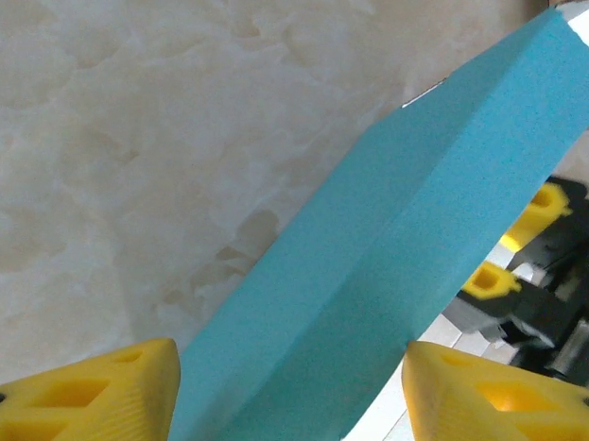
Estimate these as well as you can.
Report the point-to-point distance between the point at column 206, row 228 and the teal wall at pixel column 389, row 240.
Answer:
0.131 m
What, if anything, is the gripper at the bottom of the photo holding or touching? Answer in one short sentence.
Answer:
Its fingers are on either side of a teal object and may be touching it, but it isn't clear whether they are gripping it.
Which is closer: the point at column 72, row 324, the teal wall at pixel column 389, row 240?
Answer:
the teal wall at pixel column 389, row 240
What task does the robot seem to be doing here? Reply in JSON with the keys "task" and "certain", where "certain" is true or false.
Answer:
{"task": "handling or reaching toward a flat-sided teal object", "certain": false}
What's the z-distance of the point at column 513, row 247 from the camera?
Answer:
0.230 m
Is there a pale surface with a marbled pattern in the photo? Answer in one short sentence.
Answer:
Yes, a pale surface with a marbled pattern fills much of the photo.
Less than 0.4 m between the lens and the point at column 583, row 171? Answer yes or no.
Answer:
yes
